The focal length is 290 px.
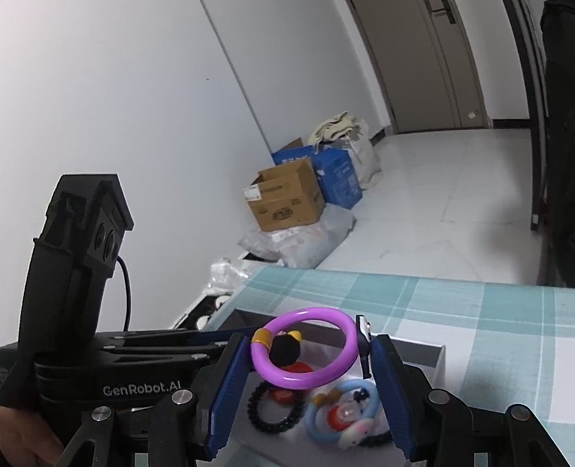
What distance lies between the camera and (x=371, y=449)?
14.6 centimetres

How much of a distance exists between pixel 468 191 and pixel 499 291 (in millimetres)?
1137

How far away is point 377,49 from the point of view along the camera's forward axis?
1911 millimetres

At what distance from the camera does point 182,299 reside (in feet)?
3.410

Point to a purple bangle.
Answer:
(305, 350)

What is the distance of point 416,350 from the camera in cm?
14.8

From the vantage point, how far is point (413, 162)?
63.37 inches

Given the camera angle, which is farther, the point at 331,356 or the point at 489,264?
the point at 489,264

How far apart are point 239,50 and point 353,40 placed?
4.179 feet

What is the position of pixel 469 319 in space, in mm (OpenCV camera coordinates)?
(155, 70, 201)

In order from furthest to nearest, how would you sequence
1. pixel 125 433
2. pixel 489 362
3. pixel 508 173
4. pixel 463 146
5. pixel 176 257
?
pixel 463 146 > pixel 508 173 > pixel 176 257 > pixel 489 362 > pixel 125 433

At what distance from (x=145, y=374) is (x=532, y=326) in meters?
0.262

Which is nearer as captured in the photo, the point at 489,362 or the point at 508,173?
the point at 489,362

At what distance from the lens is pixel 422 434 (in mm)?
55

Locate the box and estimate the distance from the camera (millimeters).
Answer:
(438, 357), 139 millimeters

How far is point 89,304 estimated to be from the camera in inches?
4.63

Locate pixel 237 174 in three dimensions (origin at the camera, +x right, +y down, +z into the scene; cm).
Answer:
(-21.6, -25.8, 121.6)

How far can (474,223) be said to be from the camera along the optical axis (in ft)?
3.023

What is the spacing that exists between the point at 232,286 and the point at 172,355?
0.979 metres
